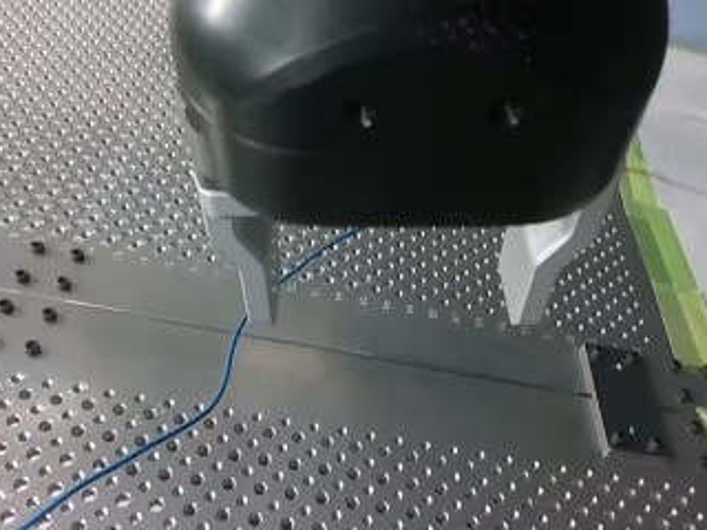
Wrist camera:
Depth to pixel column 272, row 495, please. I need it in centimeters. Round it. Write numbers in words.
Forty-two centimetres
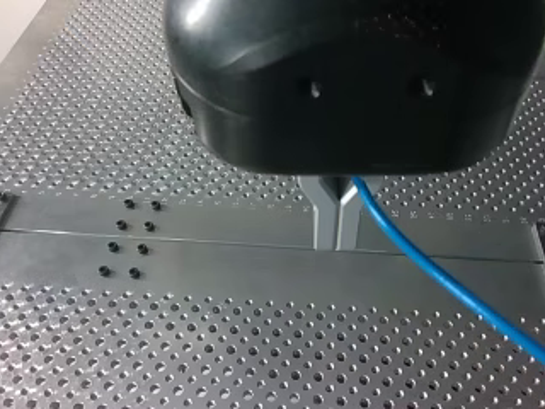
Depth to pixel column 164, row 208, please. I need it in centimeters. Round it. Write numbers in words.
Fifty-eight centimetres
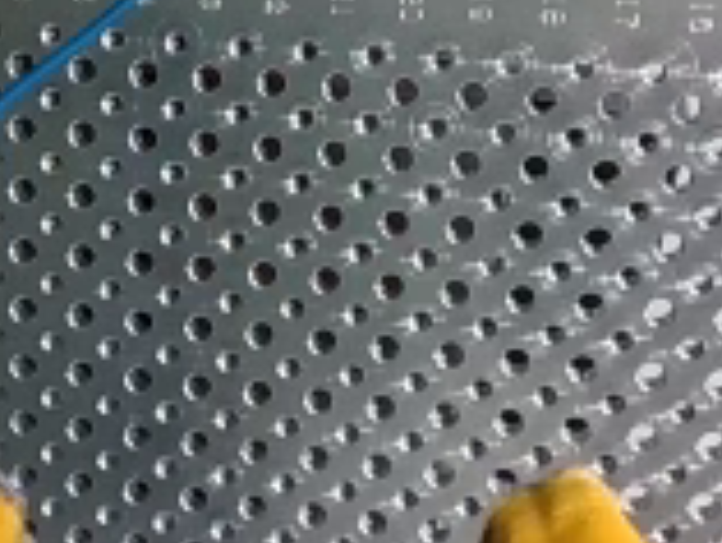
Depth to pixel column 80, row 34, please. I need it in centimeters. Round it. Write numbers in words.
Forty-one centimetres
